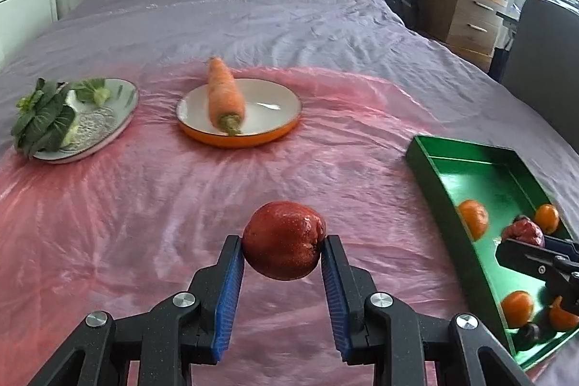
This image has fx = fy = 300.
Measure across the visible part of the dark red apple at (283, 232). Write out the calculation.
Actual span: about 3.2 cm
Opposite edges: (271, 279), (292, 201)
Span in the image = sqrt((292 - 271)^2 + (279 - 201)^2) = 81 px
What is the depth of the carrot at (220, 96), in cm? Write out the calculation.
Actual span: about 4.6 cm
Opposite edges: (207, 97), (243, 95)
Span in the image = sqrt((243 - 207)^2 + (97 - 95)^2) = 36 px
Distance = focal length * actual span / span in the image = 300 * 4.6 / 36 = 38.3 cm
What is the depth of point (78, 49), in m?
0.56
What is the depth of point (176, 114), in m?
0.40
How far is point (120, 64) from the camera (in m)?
0.48
